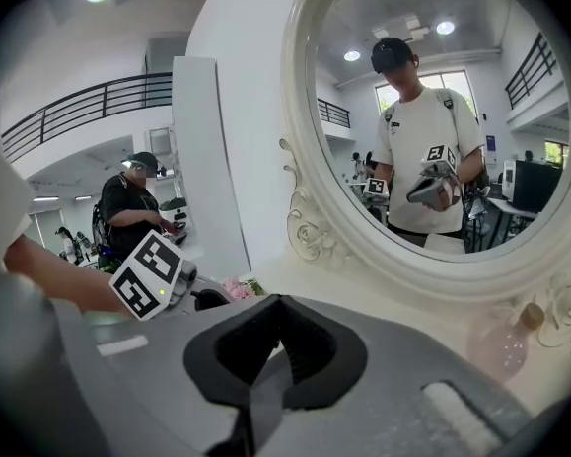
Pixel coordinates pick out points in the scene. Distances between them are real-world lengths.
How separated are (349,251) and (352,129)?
5.550 meters

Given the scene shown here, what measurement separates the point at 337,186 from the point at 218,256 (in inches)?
30.39

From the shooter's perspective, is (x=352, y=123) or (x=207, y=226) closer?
(x=207, y=226)

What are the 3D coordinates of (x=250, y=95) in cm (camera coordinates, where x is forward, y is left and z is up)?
(37.8, 11.0, 43.5)

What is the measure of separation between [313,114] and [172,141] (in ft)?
5.531

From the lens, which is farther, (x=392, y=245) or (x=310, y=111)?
(x=310, y=111)

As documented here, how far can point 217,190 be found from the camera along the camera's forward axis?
741 millimetres

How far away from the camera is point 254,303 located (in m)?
0.094

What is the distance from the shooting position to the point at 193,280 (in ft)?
0.626

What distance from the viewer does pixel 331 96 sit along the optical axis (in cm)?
376.2

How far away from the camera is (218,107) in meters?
0.625

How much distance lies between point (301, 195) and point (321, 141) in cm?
12.2

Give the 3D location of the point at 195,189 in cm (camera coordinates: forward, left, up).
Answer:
(67.1, 45.6, 19.9)

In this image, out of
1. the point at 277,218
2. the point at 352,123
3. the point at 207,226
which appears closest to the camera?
the point at 277,218

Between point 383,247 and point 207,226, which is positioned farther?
point 207,226

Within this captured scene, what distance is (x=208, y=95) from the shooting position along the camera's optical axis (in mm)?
574

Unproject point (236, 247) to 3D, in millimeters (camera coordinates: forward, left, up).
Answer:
(875, 299, -115)

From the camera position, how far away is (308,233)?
1.091ft

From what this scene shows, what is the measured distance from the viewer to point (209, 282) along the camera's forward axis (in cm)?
22.1

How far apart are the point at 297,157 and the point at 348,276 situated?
27.3 centimetres

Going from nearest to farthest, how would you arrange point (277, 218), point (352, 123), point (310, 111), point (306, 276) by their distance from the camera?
1. point (310, 111)
2. point (306, 276)
3. point (277, 218)
4. point (352, 123)

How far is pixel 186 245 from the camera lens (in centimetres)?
85.9

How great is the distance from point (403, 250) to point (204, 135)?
90.2 cm
